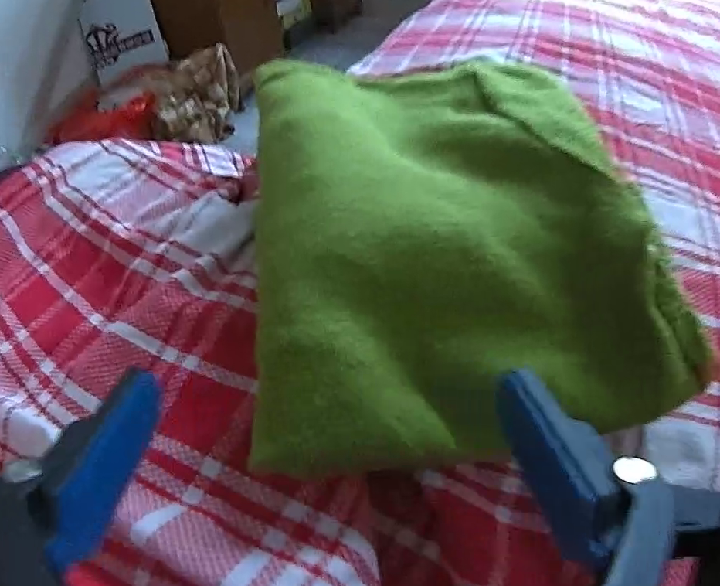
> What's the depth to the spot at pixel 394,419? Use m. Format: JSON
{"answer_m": 0.154}
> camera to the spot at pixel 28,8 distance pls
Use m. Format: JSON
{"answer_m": 1.045}
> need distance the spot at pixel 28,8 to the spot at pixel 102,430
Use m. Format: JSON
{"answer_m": 1.685}
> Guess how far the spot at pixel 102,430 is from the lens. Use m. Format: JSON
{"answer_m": 0.082}
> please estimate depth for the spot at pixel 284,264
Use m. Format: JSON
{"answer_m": 0.171}
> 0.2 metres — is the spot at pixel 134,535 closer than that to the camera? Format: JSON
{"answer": true}
